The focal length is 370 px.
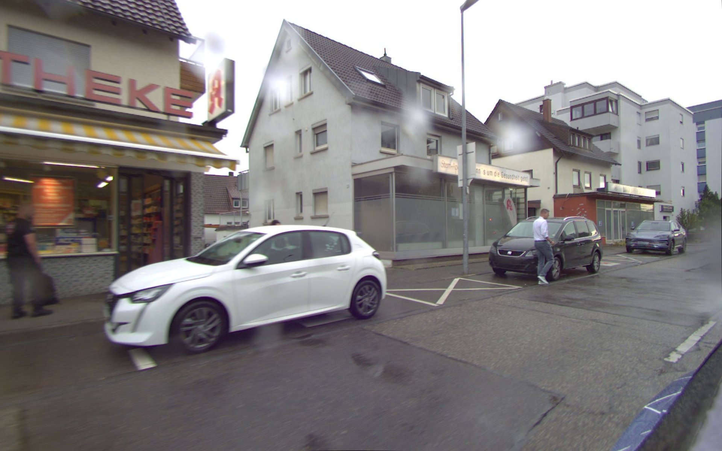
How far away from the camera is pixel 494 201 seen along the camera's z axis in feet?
61.0

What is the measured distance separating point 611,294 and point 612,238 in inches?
833

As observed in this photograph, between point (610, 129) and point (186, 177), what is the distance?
45.3 meters

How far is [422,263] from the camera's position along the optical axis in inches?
486

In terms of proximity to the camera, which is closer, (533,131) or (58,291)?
(58,291)

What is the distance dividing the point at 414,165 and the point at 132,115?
8.41 meters

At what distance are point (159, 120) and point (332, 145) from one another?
27.1 feet

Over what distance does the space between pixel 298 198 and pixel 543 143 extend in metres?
18.3

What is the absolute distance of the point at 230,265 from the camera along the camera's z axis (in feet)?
15.1

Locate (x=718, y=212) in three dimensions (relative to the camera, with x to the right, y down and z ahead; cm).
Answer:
(3898, -87, 4011)

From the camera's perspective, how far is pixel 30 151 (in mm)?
6586

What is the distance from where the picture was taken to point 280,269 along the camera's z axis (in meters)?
4.95

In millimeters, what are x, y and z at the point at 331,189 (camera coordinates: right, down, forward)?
(-1000, -1241, 14987)

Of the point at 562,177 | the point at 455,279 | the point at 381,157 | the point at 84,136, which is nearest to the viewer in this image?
the point at 84,136

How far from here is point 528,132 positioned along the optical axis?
26.6 meters

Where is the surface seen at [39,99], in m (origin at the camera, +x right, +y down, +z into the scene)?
(-5.15, -1.91, 6.08)

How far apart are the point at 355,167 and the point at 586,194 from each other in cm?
1757

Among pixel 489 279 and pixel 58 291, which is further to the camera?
pixel 489 279

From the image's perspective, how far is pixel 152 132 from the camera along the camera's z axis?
24.0 feet

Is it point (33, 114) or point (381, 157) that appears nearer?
point (33, 114)

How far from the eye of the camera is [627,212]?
27015 millimetres

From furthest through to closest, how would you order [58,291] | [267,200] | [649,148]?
[649,148] > [267,200] > [58,291]

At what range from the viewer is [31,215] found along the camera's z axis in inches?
225
